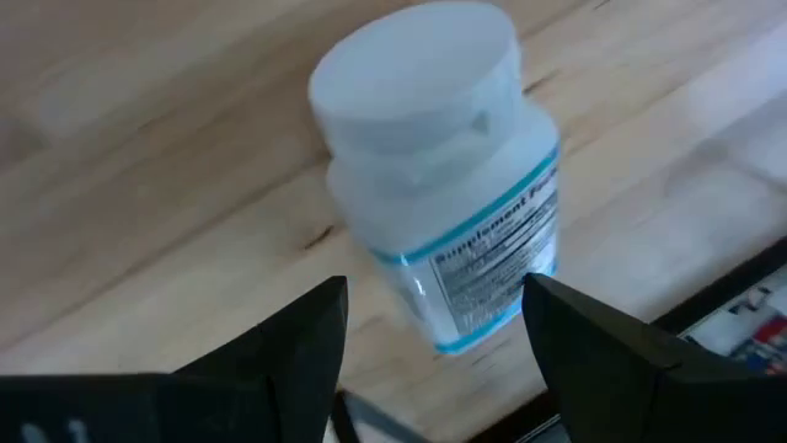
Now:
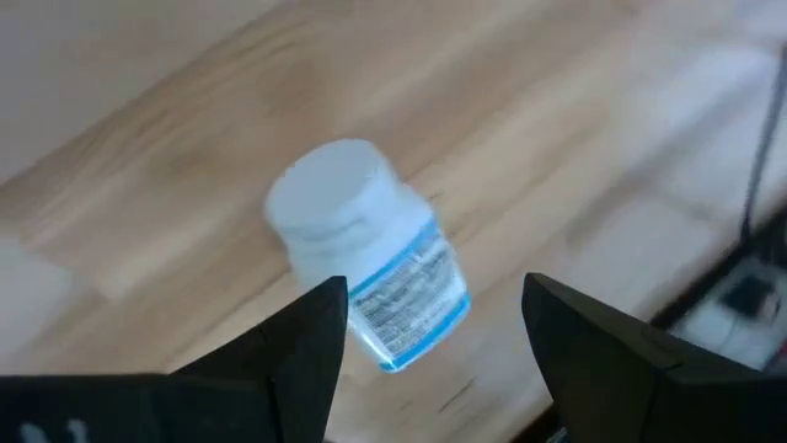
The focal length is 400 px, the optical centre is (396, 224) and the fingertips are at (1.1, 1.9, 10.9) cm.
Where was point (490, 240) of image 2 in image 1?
[590, 161]
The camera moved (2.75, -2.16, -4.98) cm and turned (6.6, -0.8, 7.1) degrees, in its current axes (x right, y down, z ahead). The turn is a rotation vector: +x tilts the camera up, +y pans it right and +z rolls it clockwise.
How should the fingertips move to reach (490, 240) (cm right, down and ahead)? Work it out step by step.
Same point in image 1: (590, 161)
Lens distortion: small
With the camera's turn undone = (590, 161) rotated by (-6.6, 0.8, -7.1) degrees = (588, 184)
Shift in x = 588 - 490 = 98 px
Pixels from centre = 588 - 396 = 192 px
Depth = (focal length * move right - pixels from centre * move ahead) / shift = (400 * 2.75 - 192 * (-4.98)) / 98 = (1100 - (-956.16)) / 98 = 2056.16 / 98 = 21.0 cm
Right of the camera = (x - centre x) * depth / focal length = (490 - 396) * 21.0 / 400 = 4.9 cm
Down from the camera = (y - centre y) * depth / focal length = (240 - 224) * 21.0 / 400 = 0.8 cm
Offset = (right, down, depth) - fingertips = (4.9, 0.8, 21.0) - (1.1, 1.9, 10.9) = (3.8, -1.1, 10.1) cm
Between the fingers? no
